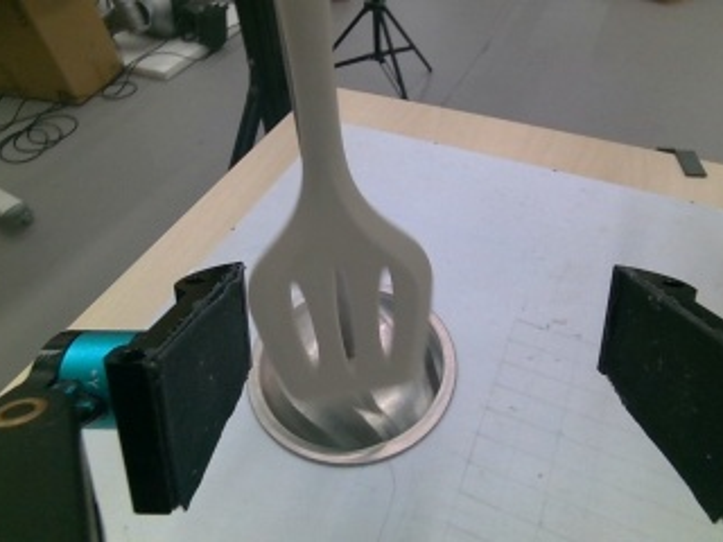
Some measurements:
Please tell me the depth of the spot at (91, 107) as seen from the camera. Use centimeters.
It's 189.0 centimeters away.
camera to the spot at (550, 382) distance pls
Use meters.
The depth is 0.335 meters.
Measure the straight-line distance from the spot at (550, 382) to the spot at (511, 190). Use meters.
Straight line: 0.208 meters.
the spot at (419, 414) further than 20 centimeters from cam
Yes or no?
Yes.
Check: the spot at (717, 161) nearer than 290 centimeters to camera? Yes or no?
Yes.
